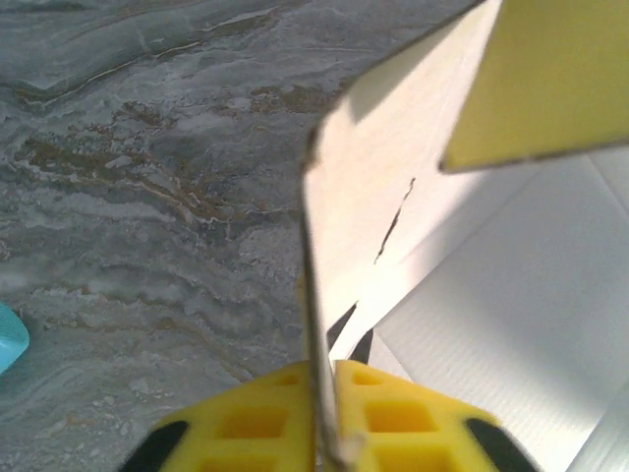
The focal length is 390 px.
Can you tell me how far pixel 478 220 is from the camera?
242mm

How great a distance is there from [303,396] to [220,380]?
0.155 m

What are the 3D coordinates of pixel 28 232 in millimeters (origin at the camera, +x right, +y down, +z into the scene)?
(-174, -2, 228)

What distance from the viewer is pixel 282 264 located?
9.45 inches

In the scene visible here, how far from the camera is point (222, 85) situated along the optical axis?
29.0 cm

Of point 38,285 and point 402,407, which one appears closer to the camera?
point 402,407

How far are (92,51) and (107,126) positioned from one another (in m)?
0.073

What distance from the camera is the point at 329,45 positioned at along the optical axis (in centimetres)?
32.0

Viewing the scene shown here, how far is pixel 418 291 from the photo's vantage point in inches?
8.77

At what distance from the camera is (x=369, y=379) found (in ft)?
0.258

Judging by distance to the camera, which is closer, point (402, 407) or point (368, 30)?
point (402, 407)

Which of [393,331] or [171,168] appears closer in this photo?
[393,331]

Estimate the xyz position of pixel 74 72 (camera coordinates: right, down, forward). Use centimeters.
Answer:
(-17.9, -12.0, 27.9)

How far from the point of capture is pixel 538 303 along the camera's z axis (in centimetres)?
23.6

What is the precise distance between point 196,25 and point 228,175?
0.147 meters

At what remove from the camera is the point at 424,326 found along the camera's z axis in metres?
0.218

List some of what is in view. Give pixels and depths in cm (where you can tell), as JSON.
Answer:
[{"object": "marbled bench", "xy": [147, 147], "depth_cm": 26.1}, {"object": "paper box", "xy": [359, 226]}]

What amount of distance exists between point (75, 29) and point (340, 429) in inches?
14.11
